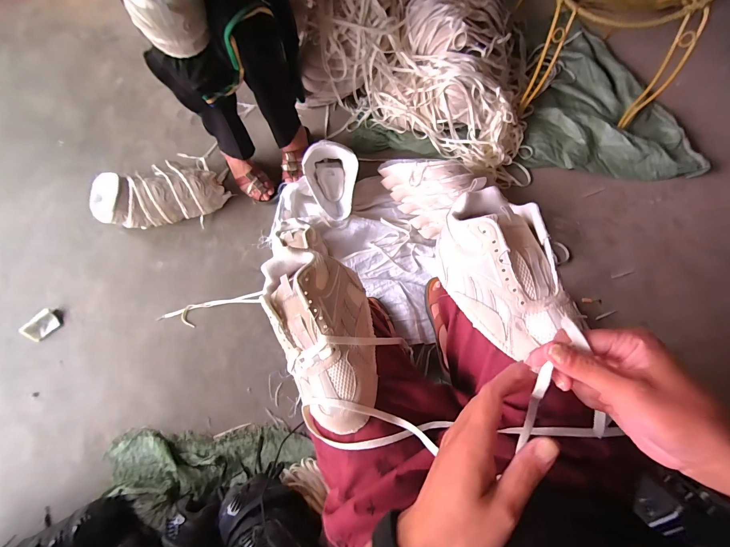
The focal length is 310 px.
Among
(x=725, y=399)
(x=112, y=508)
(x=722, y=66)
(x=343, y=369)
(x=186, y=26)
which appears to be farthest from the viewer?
(x=722, y=66)

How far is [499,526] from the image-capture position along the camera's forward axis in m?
0.22

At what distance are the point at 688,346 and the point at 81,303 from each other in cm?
170.6

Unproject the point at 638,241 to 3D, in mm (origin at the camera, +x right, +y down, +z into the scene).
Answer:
(813, -96, 925)

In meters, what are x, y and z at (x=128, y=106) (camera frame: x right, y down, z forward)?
(-0.845, -0.597, 1.112)

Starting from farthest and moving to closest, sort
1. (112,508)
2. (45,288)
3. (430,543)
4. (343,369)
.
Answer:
(45,288) > (112,508) > (343,369) > (430,543)

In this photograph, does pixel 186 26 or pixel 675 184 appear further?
pixel 675 184

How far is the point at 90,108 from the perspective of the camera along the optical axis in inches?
43.72

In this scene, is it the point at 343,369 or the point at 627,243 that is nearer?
the point at 343,369

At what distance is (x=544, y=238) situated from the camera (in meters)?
0.36

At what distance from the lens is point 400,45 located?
876 millimetres

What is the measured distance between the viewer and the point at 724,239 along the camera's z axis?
94.9 centimetres

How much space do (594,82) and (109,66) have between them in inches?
67.24

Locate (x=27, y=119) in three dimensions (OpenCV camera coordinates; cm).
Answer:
(-119.6, -54.6, 110.3)

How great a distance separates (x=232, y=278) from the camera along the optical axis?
0.92 meters

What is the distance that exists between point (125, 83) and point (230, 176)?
0.57 metres

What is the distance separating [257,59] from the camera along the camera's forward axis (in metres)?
0.68

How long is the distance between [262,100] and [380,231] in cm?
45.6

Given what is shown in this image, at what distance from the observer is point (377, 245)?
2.991ft

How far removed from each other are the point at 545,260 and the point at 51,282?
1.22 meters

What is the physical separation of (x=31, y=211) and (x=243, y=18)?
87.1 centimetres

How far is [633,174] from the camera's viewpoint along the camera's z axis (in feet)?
3.33

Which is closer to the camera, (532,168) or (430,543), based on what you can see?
(430,543)
